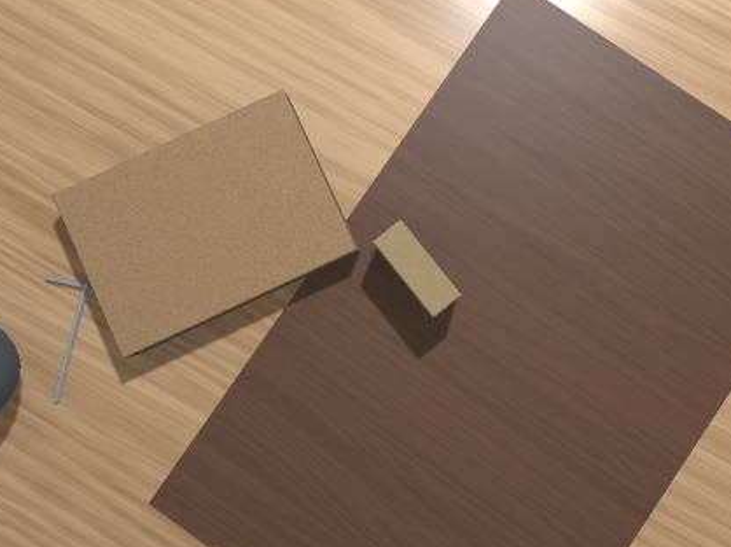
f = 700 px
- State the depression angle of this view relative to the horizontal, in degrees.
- 85°
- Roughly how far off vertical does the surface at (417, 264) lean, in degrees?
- 90°
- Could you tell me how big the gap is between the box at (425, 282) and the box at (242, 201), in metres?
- 0.01 meters
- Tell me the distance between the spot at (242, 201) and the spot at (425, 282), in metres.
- 0.12 meters
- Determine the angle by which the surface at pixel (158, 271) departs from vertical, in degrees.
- 90°
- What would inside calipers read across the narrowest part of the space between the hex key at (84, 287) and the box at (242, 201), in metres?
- 0.01 meters
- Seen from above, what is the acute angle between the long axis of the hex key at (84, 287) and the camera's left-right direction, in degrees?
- 77°
